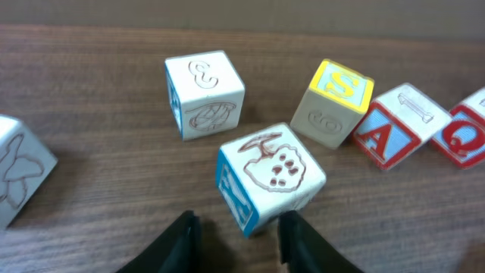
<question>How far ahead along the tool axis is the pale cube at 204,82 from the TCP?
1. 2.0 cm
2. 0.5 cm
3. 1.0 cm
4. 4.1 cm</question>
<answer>4</answer>
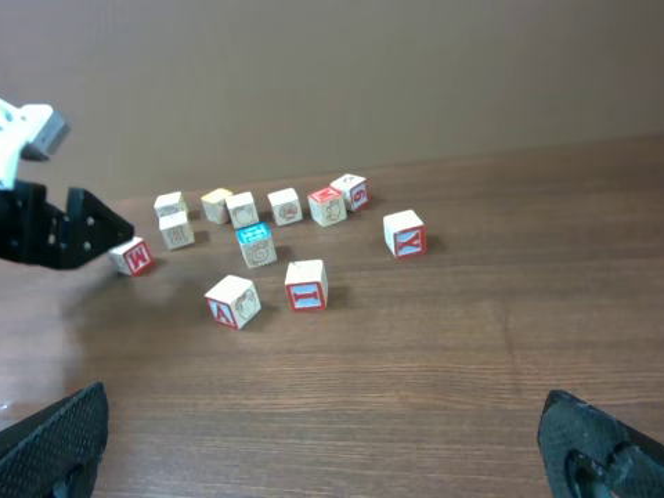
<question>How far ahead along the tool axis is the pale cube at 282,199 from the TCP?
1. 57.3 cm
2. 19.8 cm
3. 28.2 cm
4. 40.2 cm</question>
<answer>4</answer>
